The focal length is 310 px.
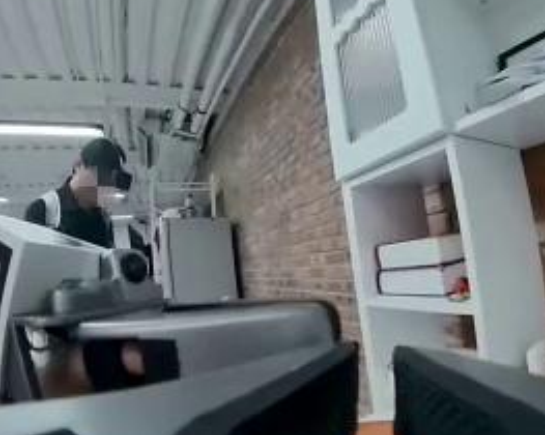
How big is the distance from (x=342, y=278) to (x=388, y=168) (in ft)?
2.63

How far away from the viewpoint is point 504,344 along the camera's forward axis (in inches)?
13.85

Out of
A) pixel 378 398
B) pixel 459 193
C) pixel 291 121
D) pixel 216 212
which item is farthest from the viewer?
pixel 216 212

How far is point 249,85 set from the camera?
7.599ft

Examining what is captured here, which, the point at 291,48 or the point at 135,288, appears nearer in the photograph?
the point at 135,288

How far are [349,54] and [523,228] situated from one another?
491mm

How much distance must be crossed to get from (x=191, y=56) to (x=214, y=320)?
234.2 cm

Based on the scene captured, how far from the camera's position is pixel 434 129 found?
38.4 centimetres

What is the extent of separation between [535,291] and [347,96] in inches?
20.89

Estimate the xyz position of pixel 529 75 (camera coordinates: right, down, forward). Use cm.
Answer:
(29.6, -17.3, 26.5)

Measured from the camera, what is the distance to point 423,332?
632mm

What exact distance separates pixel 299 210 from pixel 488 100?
127.4cm

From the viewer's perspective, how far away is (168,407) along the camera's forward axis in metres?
0.07

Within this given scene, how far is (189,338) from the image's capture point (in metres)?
0.12

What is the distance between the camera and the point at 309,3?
1420 mm

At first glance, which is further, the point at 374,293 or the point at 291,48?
the point at 291,48

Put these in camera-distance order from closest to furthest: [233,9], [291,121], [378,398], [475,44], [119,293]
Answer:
[119,293] → [475,44] → [378,398] → [291,121] → [233,9]

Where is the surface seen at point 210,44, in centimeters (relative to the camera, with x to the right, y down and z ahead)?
(-51.0, -124.7, 218.8)

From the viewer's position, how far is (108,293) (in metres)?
0.16

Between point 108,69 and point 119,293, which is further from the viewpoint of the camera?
point 108,69

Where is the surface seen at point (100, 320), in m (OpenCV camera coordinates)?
(-0.074, 0.043, 0.131)

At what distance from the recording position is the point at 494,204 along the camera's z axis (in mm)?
390

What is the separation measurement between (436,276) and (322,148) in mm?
956
